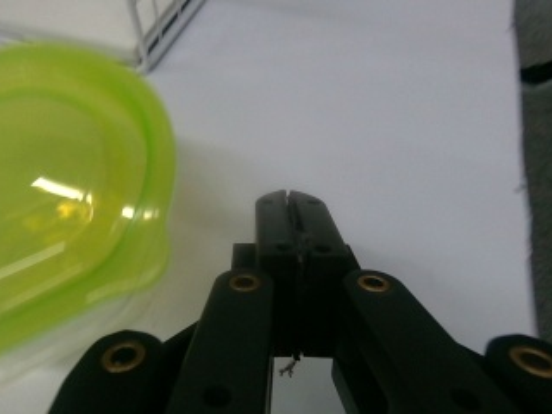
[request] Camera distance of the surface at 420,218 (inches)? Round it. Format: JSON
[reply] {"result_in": 7}
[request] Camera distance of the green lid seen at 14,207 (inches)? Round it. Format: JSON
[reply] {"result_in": 5}
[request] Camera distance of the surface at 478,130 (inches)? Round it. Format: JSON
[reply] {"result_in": 8}
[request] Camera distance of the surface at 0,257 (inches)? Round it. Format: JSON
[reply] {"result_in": 4}
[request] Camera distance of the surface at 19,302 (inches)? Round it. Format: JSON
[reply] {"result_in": 4}
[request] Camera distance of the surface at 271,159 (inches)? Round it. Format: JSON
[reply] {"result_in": 7}
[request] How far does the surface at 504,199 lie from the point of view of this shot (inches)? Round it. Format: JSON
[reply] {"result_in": 7}
